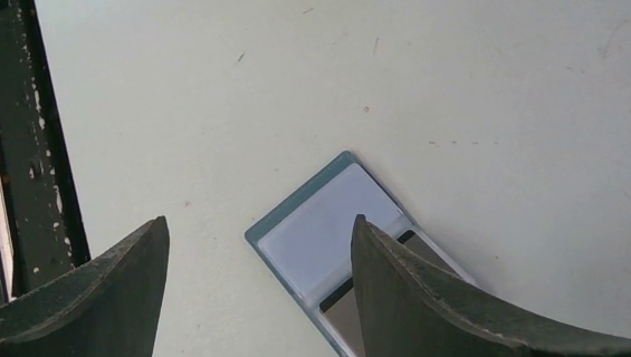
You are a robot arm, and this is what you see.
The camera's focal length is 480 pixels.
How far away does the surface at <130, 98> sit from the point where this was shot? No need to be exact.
approx. 16 in
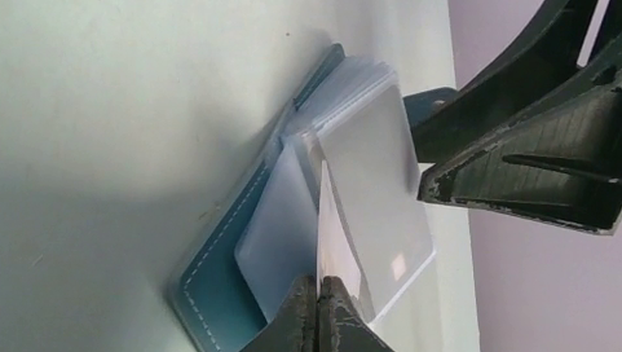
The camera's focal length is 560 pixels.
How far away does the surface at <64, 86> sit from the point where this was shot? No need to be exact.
approx. 5 in
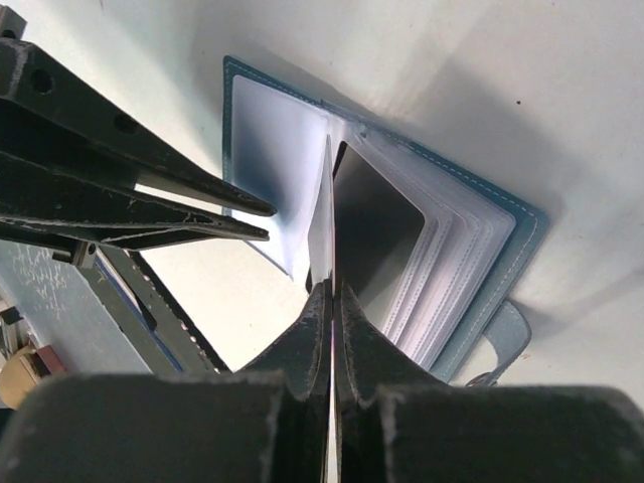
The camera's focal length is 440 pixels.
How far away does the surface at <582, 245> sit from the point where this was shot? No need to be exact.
approx. 6 in
